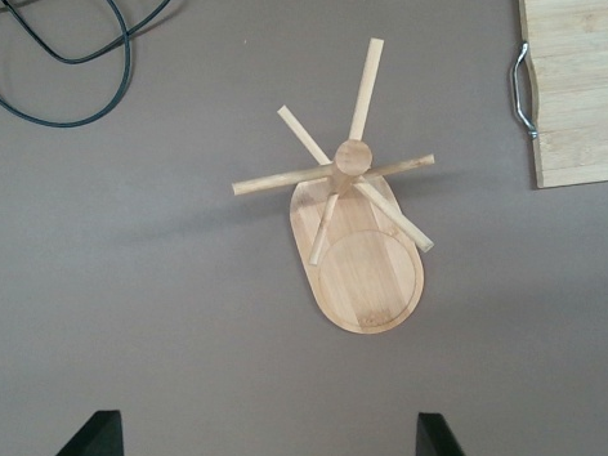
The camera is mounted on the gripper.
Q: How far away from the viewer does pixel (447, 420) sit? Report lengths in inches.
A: ~24.5 inches
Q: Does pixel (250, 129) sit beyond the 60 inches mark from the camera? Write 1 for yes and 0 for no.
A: 0
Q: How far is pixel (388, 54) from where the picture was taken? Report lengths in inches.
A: ~24.5 inches
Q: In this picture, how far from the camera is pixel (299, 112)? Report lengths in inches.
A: ~24.5 inches
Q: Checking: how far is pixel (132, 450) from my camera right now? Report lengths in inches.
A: ~24.6 inches
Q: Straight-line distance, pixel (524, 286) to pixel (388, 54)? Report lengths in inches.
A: ~13.1 inches
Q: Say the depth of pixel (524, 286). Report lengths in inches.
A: ~24.4 inches
